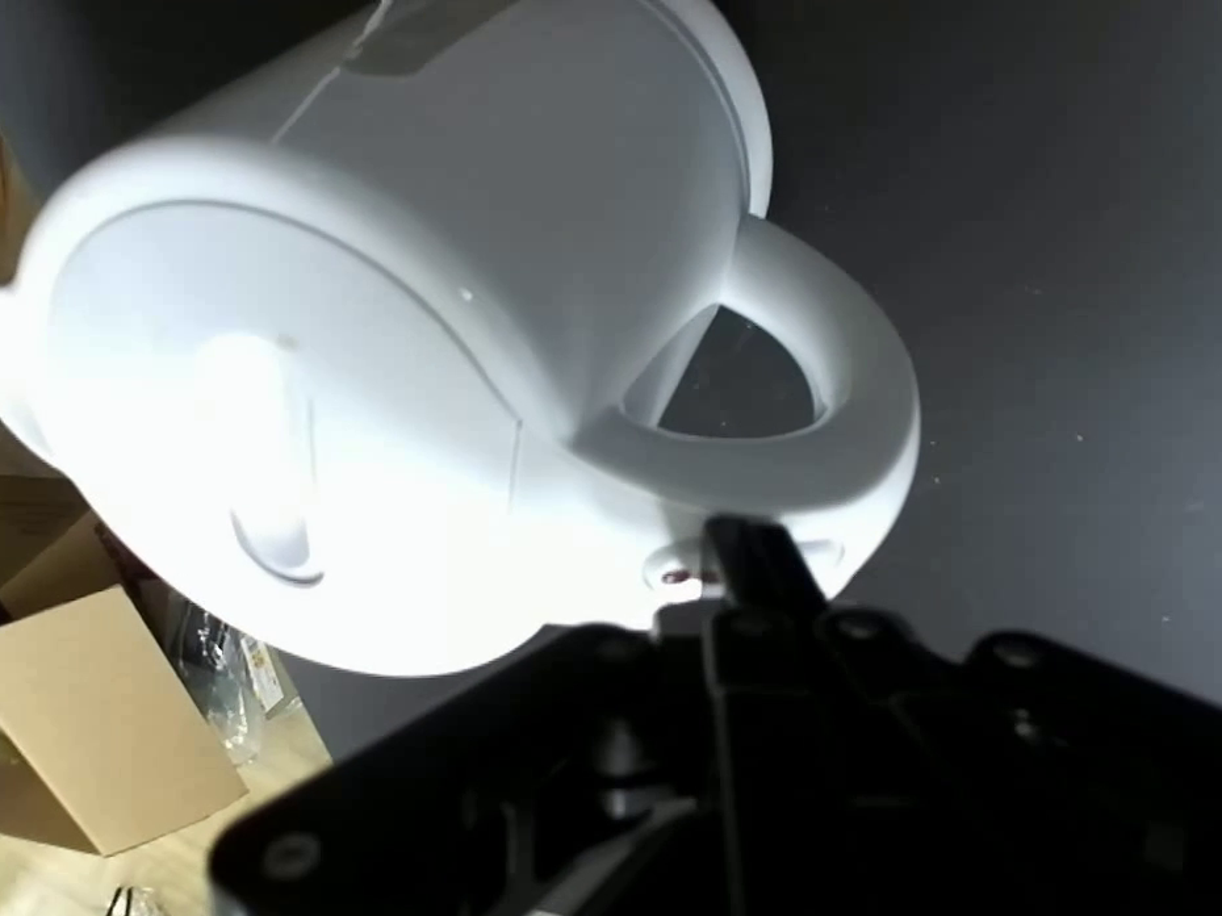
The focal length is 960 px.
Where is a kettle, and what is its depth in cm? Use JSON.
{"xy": [534, 172], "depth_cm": 17.7}
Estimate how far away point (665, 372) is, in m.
0.23
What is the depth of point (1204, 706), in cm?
11.2
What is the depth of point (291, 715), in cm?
203.8
